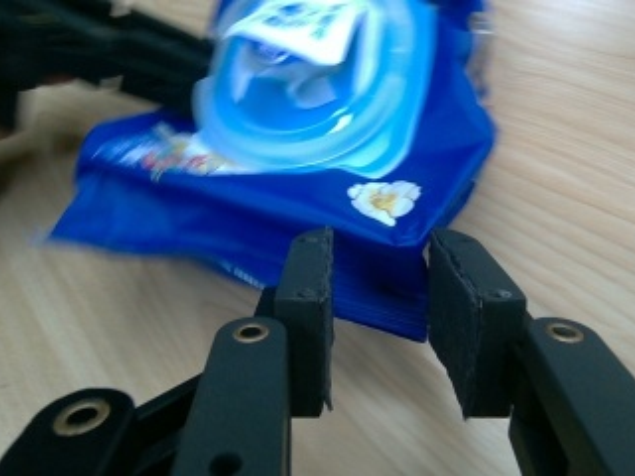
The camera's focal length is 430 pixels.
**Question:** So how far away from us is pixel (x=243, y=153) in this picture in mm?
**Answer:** 151 millimetres

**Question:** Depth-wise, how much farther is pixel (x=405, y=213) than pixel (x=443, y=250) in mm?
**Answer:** 23 millimetres

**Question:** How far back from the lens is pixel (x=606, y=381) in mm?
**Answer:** 55 millimetres

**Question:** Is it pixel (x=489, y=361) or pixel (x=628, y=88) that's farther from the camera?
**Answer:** pixel (x=628, y=88)

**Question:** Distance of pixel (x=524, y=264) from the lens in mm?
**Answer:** 141 millimetres

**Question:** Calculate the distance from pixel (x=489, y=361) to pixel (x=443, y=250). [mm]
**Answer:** 25 millimetres

